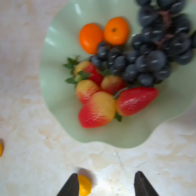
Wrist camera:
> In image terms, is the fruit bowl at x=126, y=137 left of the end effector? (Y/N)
N
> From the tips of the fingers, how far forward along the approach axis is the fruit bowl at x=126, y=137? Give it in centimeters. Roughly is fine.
6 centimeters
